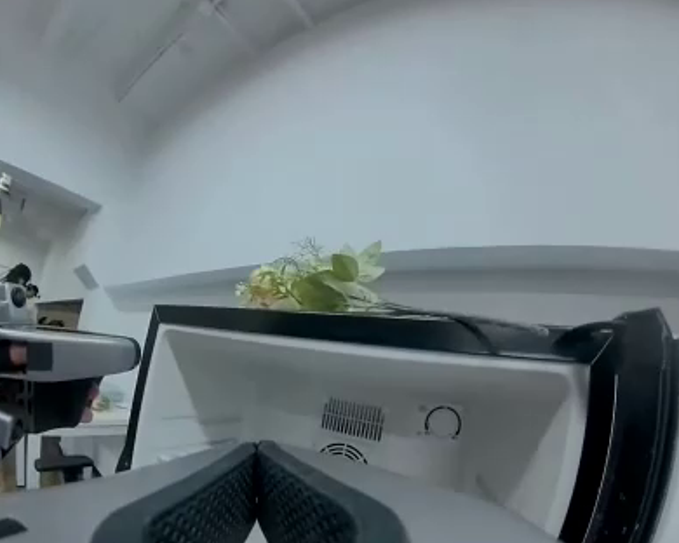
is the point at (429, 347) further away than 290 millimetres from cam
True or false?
false
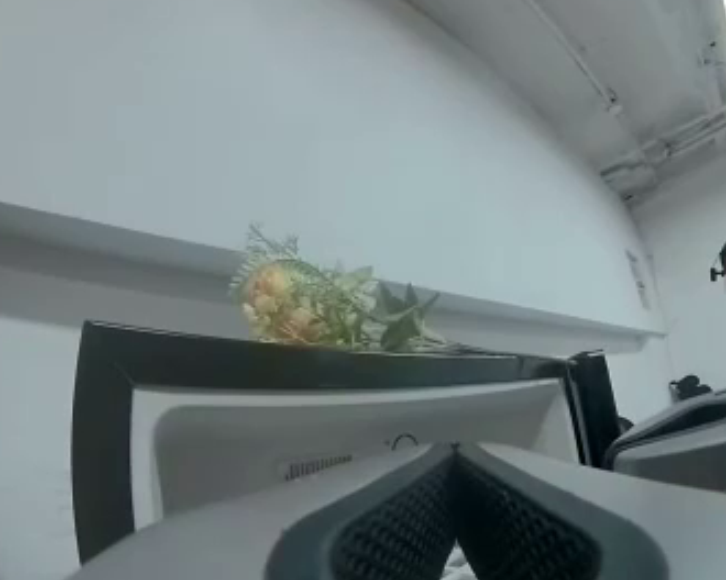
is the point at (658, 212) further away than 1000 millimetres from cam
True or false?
true
